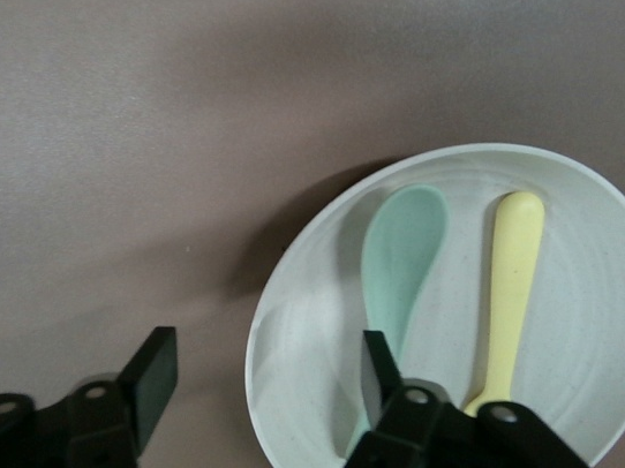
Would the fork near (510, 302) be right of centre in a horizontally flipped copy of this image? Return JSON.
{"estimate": "no"}

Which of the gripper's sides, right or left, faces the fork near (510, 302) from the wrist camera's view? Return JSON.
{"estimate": "right"}

